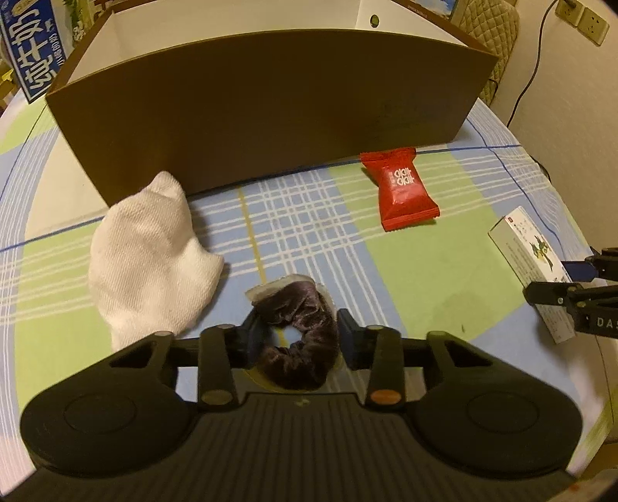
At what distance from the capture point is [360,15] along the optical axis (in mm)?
319

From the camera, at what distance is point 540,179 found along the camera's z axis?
0.27 m

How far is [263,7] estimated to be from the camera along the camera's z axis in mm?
275

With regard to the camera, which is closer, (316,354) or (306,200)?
(316,354)

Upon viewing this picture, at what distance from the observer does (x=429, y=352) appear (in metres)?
0.08

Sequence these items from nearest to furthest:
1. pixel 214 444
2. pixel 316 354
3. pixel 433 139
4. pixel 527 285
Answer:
pixel 214 444
pixel 316 354
pixel 527 285
pixel 433 139

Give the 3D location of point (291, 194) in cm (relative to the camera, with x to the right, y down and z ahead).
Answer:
(-0.8, -3.9, 22.0)

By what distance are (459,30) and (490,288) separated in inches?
9.92

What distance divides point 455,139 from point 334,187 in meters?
0.18

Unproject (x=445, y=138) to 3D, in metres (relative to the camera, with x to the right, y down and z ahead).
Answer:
(0.152, -0.114, 0.264)

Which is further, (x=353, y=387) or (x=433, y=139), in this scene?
(x=433, y=139)

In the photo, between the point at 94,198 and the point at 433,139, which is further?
the point at 433,139

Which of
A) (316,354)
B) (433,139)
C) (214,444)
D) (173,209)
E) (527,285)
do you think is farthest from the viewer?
(433,139)

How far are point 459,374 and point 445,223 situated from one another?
0.18 metres

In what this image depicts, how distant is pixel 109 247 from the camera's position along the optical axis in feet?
0.43

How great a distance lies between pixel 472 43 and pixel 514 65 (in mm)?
711

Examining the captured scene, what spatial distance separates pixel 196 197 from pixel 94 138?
0.316 feet

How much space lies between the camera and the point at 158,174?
0.535 feet

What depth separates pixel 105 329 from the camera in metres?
0.15

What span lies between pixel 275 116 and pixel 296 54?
0.05 meters

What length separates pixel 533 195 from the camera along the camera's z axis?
10.11 inches

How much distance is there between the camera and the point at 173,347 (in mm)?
86

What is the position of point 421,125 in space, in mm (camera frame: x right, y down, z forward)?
(110, -110, 234)
